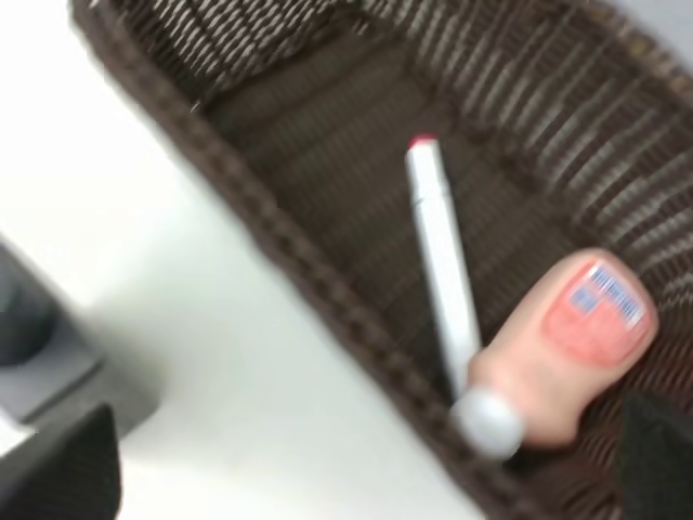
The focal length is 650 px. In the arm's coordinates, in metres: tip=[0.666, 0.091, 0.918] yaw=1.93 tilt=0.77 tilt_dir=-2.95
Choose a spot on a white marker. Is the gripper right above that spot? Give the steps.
White marker: pixel (443, 261)
Where the gripper would land: (290, 481)
Gap right in the image ~ 0.075 m
Gap up in the image ~ 0.106 m
Image right, in the arm's axes = (cos(yaw), sin(yaw)) = (cos(1.93), sin(1.93)) = (-0.352, 0.936)
Image up, in the arm's axes = (-sin(yaw), cos(yaw)) = (-0.936, -0.352)
Move = gap right * image right + gap up * image up = 0.075 * (-0.352, 0.936) + 0.106 * (-0.936, -0.352) = (-0.126, 0.033) m
New position = tip + move = (0.666, 0.091) + (-0.126, 0.033) = (0.540, 0.124) m
Length of the move = sqrt((-0.126)**2 + 0.033**2) = 0.130 m
Lined up (within 0.02 m)? 0.130 >= 0.02, so no
